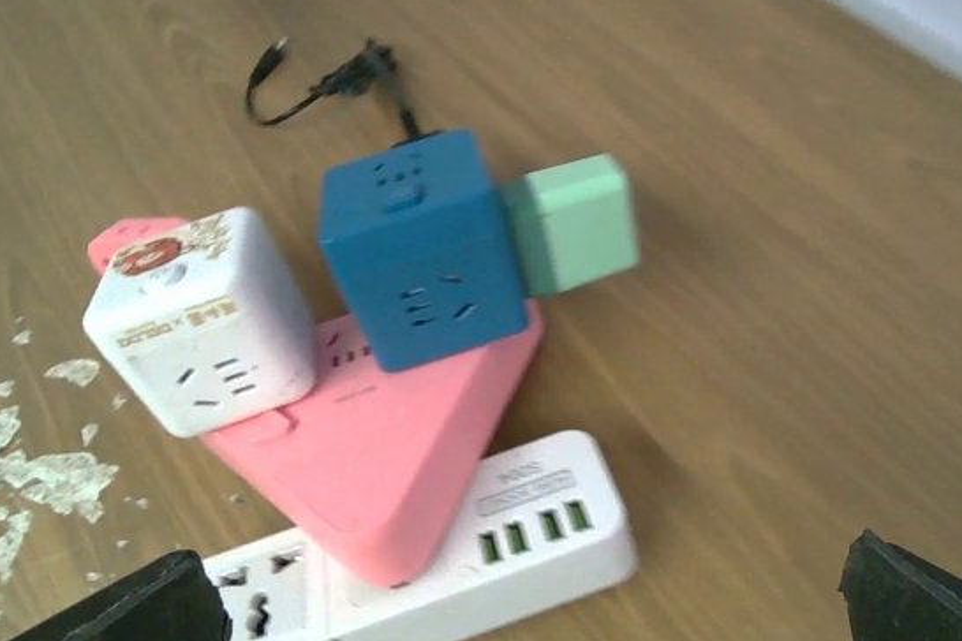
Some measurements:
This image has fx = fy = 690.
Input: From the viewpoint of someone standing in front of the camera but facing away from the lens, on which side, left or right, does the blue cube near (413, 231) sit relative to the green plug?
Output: Left.
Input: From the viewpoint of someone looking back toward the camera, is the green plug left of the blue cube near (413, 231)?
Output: Yes.
